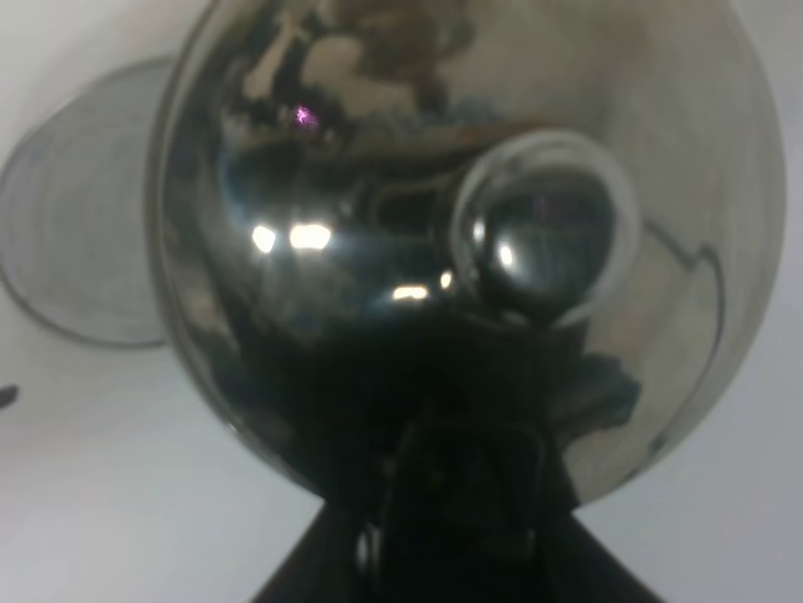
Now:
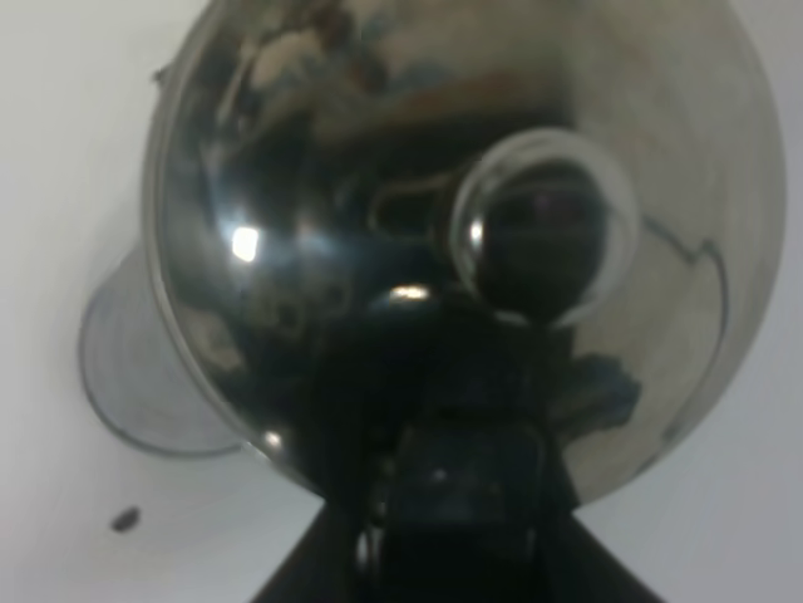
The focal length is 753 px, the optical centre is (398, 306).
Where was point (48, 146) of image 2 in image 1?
out of view
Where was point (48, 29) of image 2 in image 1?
out of view
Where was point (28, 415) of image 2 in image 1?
out of view
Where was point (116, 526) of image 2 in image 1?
out of view
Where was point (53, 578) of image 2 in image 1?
out of view
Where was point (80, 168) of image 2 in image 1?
out of view
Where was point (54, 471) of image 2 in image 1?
out of view
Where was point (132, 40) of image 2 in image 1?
out of view
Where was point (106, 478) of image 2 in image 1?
out of view
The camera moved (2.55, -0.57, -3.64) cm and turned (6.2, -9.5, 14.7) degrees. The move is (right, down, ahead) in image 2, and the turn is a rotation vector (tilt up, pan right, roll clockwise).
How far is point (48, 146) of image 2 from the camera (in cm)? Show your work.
Same point in image 1: out of view, so can't triangulate
Estimated depth ~ 19.3 cm
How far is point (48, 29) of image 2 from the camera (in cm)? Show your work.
Same point in image 1: out of view, so can't triangulate
Estimated depth ~ 18.2 cm
